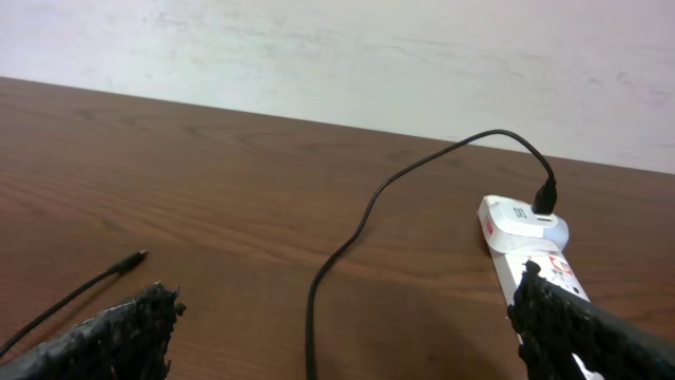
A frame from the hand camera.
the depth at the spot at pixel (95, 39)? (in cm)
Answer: 61 cm
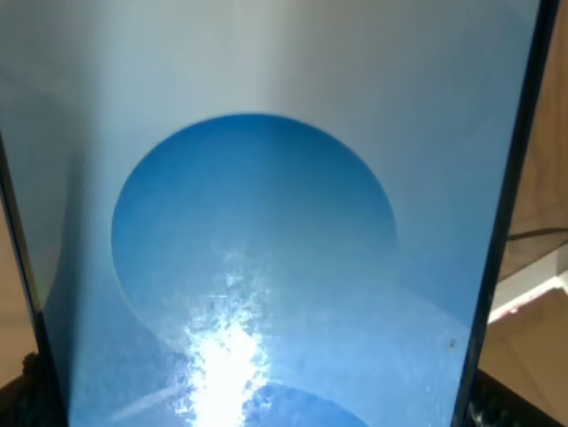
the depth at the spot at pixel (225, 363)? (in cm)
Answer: 8 cm
